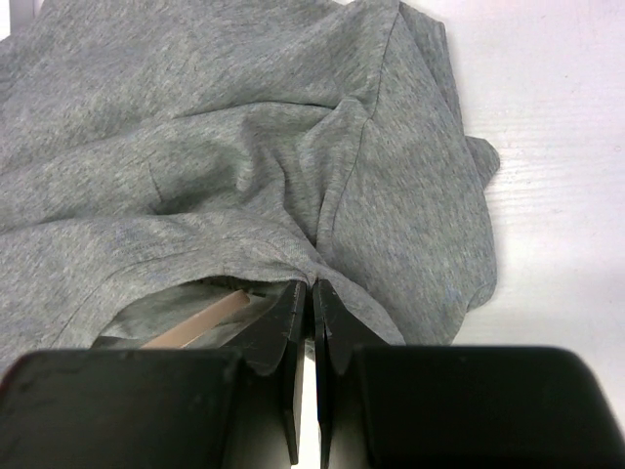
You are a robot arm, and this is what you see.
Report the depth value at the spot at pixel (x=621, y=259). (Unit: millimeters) 222 millimeters
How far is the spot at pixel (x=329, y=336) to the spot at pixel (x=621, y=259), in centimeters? 22.4 centimeters
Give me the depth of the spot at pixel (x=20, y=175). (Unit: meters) 0.213 meters
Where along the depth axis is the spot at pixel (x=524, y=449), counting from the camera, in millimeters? 28 millimeters
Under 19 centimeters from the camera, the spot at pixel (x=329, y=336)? yes
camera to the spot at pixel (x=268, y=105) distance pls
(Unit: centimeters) 20.2 centimeters
